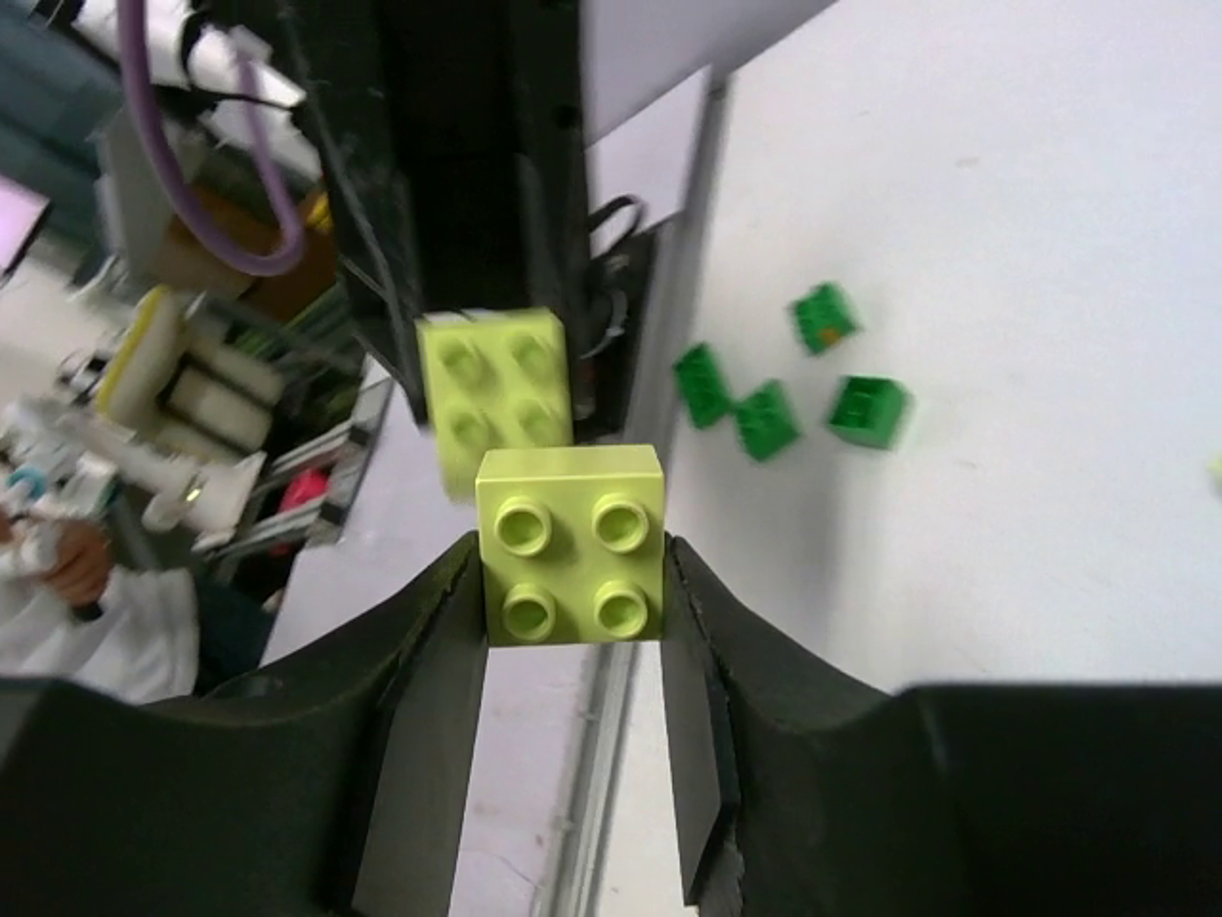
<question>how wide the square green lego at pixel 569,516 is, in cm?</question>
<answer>Around 3.1 cm.</answer>
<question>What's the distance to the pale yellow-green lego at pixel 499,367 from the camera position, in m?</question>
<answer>Around 0.174 m.</answer>
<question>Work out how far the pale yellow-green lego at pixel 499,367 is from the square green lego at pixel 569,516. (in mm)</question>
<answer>Around 61 mm.</answer>
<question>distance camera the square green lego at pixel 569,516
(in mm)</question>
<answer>Around 126 mm.</answer>
